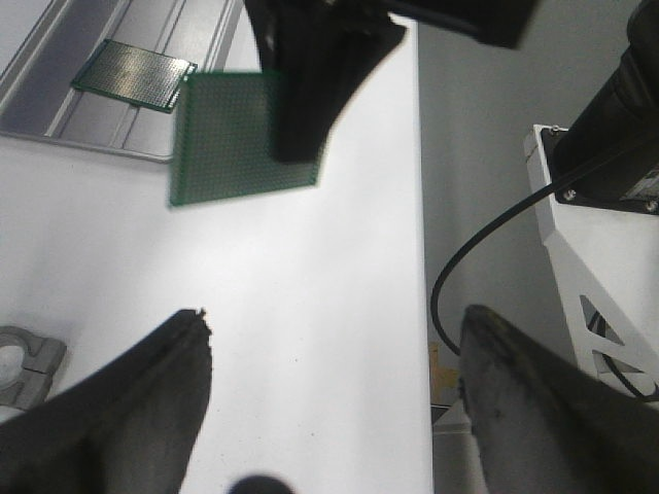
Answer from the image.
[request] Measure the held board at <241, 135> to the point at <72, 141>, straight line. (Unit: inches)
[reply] Taking depth into account, the held board at <241, 135> and the point at <72, 141> are 8.3 inches apart.
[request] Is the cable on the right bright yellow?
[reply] No, it's black.
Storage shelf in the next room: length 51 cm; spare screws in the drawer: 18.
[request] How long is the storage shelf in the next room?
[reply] 51 cm
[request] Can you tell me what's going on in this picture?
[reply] Something black is holding a flat green board above a white surface. A similar green piece sits in a grey metal holder at the upper left. On the right, a black cable runs near a white frame with dark equipment on it, and blurry dark shapes stick in from the bottom edge.
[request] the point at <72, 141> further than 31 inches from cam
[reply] No
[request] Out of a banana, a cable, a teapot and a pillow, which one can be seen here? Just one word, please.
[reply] Cable
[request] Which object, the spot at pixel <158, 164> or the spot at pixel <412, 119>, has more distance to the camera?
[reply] Of the spot at pixel <158, 164> and the spot at pixel <412, 119>, the one with the larger depth is the spot at pixel <412, 119>.
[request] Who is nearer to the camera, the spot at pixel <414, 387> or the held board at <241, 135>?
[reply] Of the spot at pixel <414, 387> and the held board at <241, 135>, the shallower in depth is the held board at <241, 135>.
